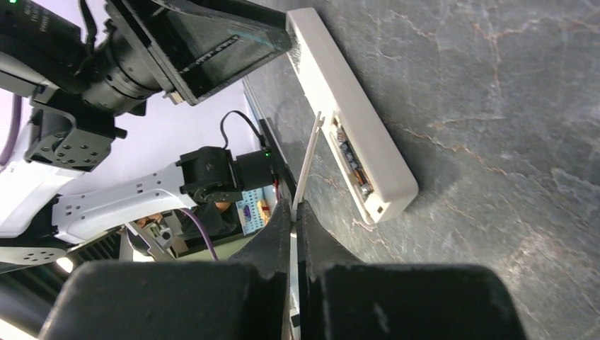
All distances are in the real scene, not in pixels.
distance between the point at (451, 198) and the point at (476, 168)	0.8 inches.
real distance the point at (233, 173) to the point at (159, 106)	13.8 inches.
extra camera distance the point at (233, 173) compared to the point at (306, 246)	15.8 inches.
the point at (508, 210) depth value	3.9 inches.
